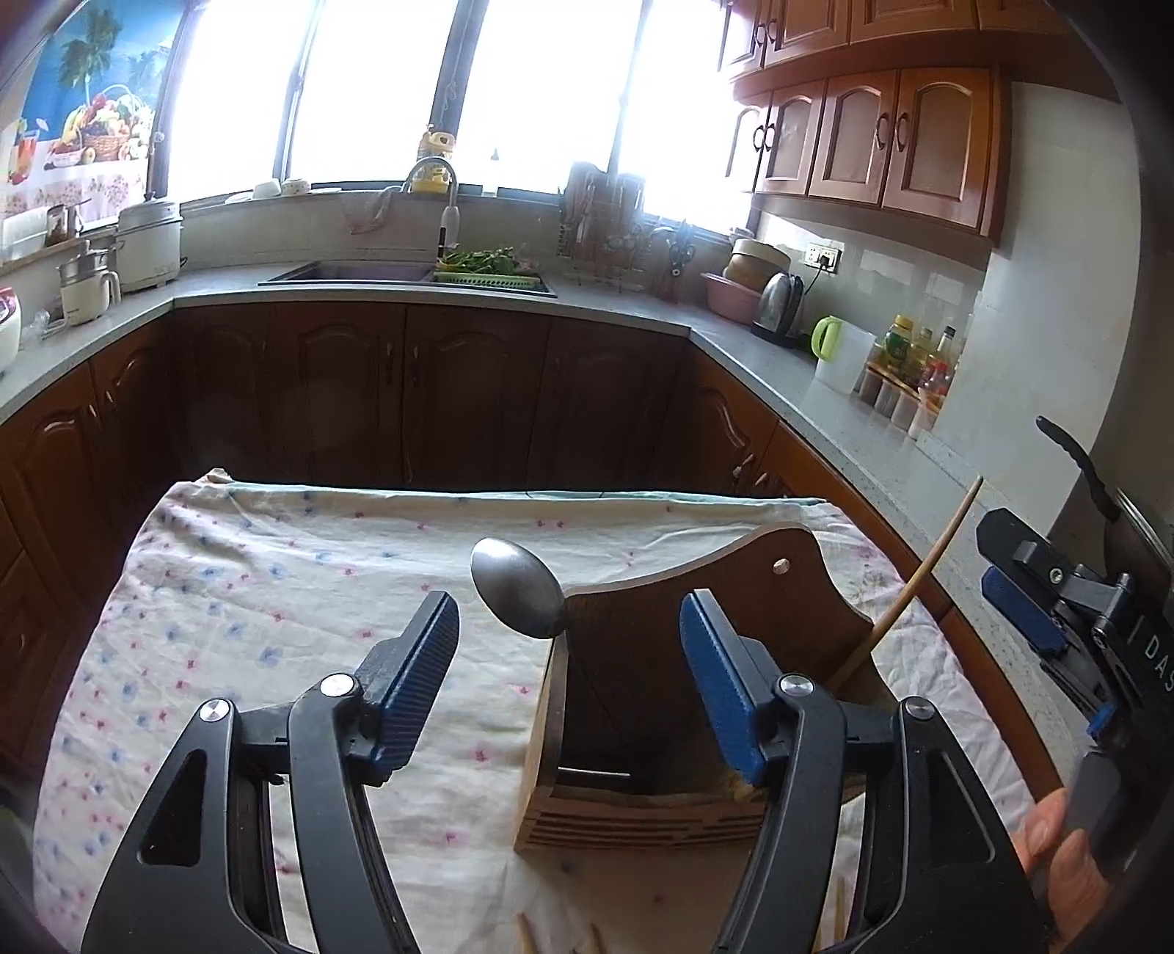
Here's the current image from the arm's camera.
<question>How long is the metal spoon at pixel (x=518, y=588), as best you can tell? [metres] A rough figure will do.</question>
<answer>0.04 m.</answer>
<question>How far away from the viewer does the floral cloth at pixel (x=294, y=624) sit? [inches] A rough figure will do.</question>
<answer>10 in.</answer>
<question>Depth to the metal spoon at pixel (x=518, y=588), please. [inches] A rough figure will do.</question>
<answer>5 in.</answer>
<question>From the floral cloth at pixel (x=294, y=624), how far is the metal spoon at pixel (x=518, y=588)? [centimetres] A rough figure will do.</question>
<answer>23 cm.</answer>
